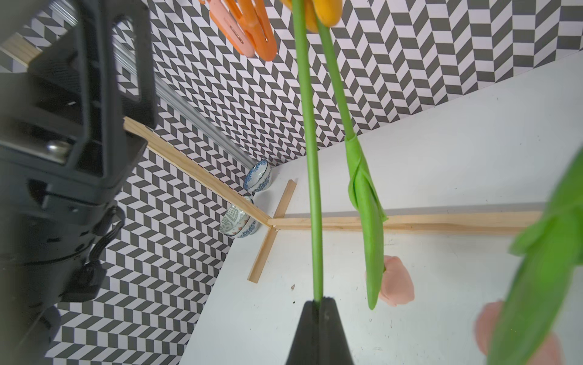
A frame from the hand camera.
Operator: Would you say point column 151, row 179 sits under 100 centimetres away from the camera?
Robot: Yep.
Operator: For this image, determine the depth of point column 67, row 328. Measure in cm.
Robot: Its depth is about 42.8 centimetres.
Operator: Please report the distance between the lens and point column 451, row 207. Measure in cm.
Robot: 29.4 centimetres, roughly.
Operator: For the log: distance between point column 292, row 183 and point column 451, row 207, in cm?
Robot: Close to 37.9 centimetres.
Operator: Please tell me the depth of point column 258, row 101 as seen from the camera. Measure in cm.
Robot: Somewhere near 56.5 centimetres.
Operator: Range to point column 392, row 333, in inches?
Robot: Roughly 10.3 inches from the viewpoint.
